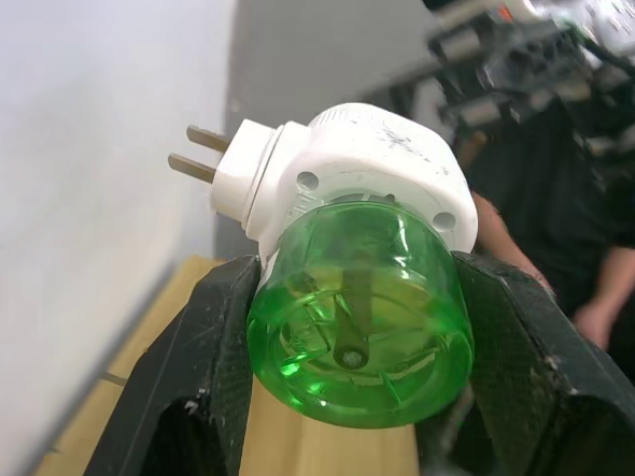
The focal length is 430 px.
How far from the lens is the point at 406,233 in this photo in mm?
85

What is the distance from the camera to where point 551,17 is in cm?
18.5

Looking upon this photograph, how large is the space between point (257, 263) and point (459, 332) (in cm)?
4.4

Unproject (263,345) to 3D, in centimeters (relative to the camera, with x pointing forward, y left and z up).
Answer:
(8.1, 1.0, -2.0)

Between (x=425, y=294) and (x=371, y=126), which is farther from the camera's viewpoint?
(x=371, y=126)

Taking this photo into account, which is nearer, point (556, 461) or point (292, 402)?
point (556, 461)

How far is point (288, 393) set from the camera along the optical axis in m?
0.087

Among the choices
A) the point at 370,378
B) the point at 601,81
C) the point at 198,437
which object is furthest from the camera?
the point at 601,81

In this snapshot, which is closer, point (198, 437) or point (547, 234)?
point (198, 437)

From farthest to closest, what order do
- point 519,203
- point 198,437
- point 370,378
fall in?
point 519,203, point 370,378, point 198,437

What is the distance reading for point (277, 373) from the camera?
3.33 inches

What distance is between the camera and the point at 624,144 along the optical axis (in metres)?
0.288

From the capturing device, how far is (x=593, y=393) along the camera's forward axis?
0.186ft

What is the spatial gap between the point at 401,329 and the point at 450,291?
0.011 m

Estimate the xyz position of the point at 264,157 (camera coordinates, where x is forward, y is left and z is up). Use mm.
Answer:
(106, 13, 20)

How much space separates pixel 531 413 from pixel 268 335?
4.5cm

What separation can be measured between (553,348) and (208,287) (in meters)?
0.058

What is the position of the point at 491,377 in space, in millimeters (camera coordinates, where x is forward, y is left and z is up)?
(75, -31, -25)

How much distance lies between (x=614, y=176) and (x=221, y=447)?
1.142 feet

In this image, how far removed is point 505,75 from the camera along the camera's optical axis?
182 mm

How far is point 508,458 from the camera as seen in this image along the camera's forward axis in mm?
69

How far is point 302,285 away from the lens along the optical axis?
0.244ft

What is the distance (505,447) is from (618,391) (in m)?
0.021
